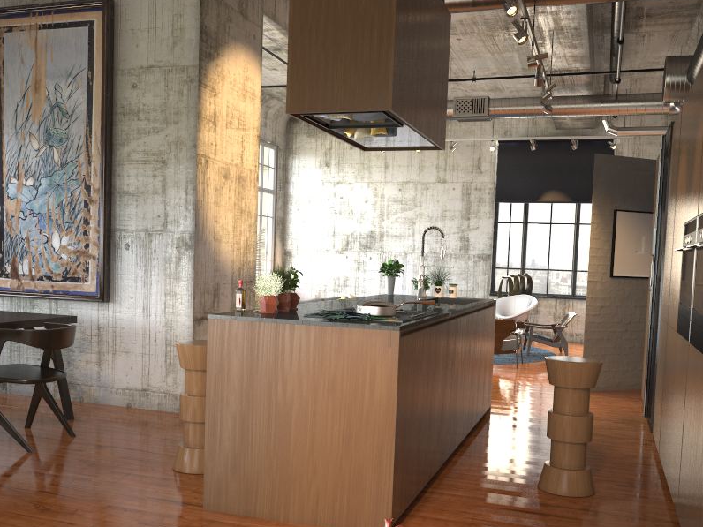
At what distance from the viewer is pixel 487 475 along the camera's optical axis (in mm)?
6038

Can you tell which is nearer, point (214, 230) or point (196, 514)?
point (196, 514)

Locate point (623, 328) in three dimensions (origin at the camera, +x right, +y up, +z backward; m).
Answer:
(3.66, -0.89, -10.66)

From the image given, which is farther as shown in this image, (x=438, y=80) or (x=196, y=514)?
(x=438, y=80)

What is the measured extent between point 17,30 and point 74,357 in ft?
11.7

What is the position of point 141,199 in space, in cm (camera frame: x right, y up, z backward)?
(-217, 66, -806)

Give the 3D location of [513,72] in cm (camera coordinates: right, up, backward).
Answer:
(305, 358, -1516)

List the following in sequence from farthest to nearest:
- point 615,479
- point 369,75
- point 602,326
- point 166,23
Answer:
1. point 602,326
2. point 166,23
3. point 615,479
4. point 369,75

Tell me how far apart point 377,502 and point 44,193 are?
5.58m

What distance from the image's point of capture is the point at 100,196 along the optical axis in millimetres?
8056

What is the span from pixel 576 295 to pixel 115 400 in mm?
12087

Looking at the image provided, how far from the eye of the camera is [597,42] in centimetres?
1303

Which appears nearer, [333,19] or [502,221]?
[333,19]

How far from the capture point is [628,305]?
35.1 feet

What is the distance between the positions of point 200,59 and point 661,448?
5594 mm

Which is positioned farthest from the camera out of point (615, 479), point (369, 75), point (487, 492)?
point (615, 479)

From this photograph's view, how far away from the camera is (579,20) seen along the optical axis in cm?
994

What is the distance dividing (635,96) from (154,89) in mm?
8462

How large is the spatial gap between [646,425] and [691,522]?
4.26 metres

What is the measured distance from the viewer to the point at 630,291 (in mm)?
10692

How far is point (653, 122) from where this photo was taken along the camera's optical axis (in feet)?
56.1

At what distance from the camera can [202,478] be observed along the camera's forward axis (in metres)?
5.62

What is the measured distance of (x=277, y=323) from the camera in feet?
15.6
